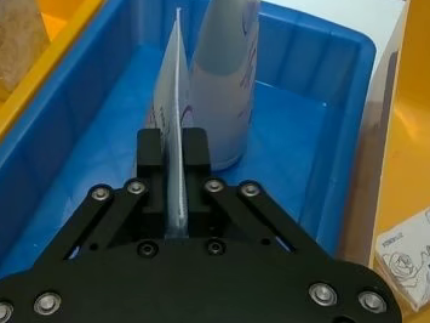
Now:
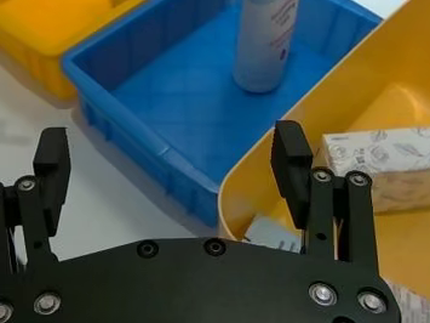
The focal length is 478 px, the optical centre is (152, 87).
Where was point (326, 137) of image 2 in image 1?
[376, 245]
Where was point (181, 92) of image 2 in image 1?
hidden
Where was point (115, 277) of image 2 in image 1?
on the gripper
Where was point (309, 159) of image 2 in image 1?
on the gripper
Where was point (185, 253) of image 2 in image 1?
on the gripper
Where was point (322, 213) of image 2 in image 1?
on the gripper
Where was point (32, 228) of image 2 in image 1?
on the gripper
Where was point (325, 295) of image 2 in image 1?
on the gripper
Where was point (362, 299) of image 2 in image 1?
on the gripper
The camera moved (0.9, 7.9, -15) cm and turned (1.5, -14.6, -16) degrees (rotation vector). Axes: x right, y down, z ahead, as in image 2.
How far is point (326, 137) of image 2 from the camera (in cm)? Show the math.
Match in image 1: (376, 245)
Lens distortion: small
Without the rotation = (376, 245) rotated by (-1.5, 14.6, 16) degrees = (483, 370)
Shift in y = 370 - 137 = 233 px
Pixels from centre = 370 - 87 = 283 px
Depth = (focal length · move down - pixels from centre · move ahead) / shift = (478 · 7.9 - 283 · (-15)) / 233 = (3776.2 - (-4245)) / 233 = 8021.2 / 233 = 34.4 cm
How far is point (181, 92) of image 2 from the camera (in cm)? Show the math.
Match in image 1: hidden, so can't triangulate
Depth ≈ 45.2 cm
